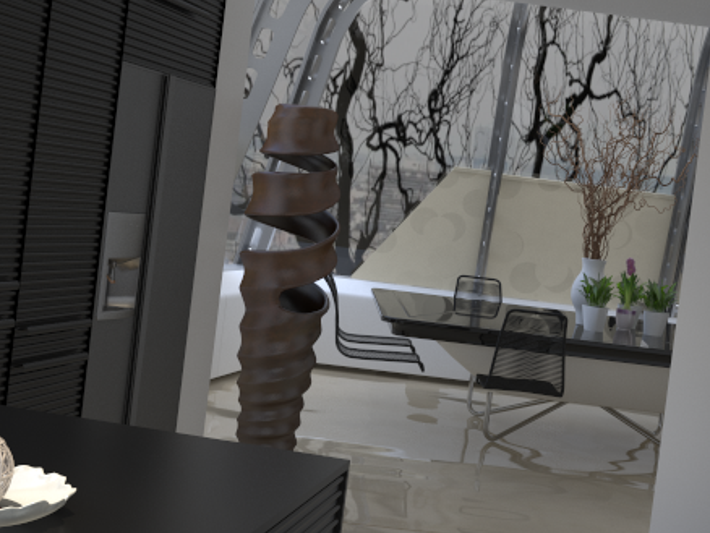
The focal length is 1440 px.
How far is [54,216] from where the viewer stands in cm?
485

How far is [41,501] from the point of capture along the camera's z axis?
2.18m

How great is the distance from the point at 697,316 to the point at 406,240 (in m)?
7.05

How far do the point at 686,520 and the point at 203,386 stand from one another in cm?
254

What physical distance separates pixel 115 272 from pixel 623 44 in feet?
22.0

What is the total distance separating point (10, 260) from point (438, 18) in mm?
7137

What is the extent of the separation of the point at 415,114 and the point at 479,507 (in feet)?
17.1

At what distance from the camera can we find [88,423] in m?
3.15

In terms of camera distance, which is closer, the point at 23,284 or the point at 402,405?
the point at 23,284

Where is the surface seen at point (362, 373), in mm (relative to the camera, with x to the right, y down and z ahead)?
(61, 861, 11593)

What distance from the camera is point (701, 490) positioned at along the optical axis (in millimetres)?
4843

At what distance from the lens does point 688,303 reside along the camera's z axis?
4834 millimetres

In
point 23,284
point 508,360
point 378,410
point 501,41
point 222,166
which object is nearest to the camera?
point 23,284

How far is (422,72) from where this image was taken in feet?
37.5

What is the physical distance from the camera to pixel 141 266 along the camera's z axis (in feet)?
18.5

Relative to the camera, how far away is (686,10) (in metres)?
9.46

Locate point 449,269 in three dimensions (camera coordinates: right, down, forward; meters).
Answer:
(0.79, 0.03, 11.91)

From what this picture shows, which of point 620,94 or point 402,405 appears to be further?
point 620,94

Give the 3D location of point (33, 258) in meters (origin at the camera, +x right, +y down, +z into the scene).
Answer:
(-1.06, -0.03, 4.75)

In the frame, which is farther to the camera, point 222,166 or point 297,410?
point 297,410

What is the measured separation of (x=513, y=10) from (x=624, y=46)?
3.11 feet

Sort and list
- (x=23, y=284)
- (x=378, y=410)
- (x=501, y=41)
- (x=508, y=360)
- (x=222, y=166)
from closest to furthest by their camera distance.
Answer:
(x=23, y=284) → (x=222, y=166) → (x=508, y=360) → (x=378, y=410) → (x=501, y=41)

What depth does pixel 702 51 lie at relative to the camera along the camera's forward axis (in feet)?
36.9
